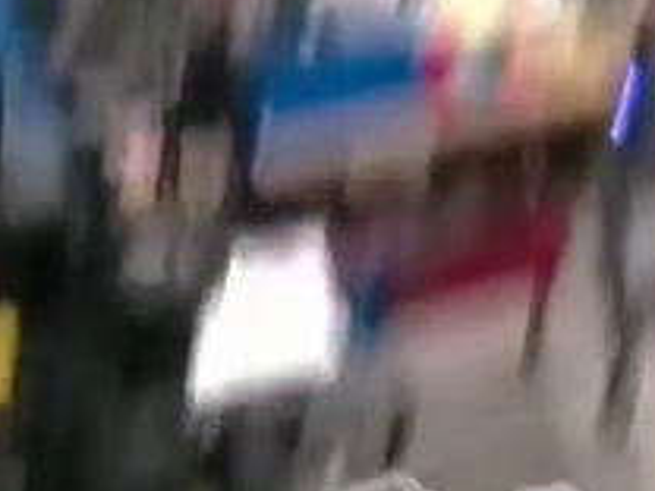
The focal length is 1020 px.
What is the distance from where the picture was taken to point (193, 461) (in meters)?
0.511

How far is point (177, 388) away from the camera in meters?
0.512

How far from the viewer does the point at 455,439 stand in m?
3.337

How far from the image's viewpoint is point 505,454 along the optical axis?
123.66 inches
